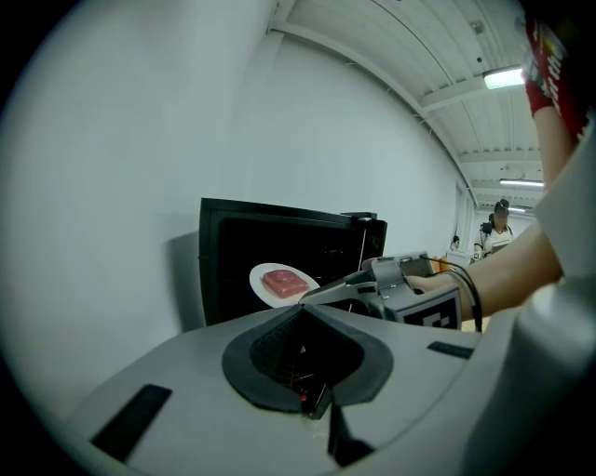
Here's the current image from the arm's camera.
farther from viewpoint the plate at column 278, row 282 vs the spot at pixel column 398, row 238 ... The spot at pixel column 398, row 238.
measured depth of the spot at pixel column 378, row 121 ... 1031 millimeters.
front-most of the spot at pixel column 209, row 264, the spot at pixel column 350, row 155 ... The spot at pixel column 209, row 264.
